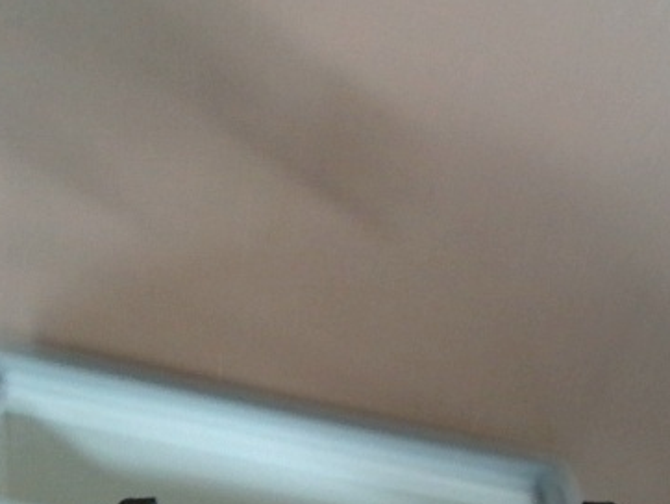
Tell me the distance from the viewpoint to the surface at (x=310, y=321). 32.8 centimeters
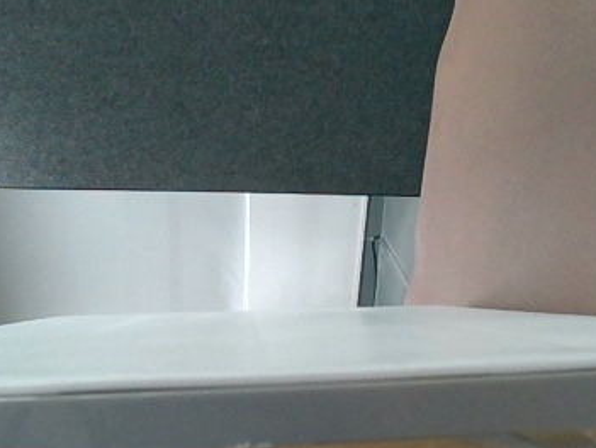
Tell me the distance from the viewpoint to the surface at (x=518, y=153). 38.5 centimeters
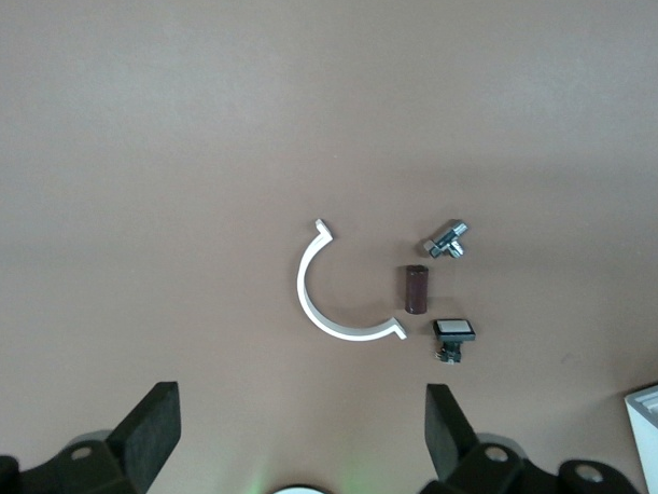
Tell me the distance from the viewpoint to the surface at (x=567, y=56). 49.2 centimeters
